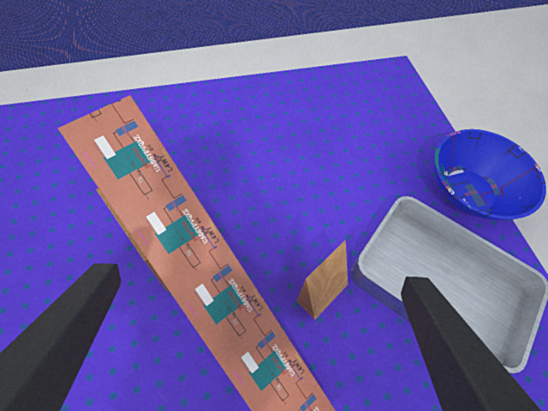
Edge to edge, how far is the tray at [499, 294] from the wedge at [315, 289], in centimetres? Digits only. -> 0.6
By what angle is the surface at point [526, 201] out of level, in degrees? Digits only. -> 59
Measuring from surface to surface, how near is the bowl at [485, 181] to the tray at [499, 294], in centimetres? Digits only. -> 1.6
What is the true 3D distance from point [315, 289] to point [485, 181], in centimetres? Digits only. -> 24.2
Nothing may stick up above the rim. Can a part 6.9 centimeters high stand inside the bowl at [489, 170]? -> no
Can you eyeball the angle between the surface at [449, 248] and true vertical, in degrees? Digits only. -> 90
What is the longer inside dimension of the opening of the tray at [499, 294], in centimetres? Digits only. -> 13.9
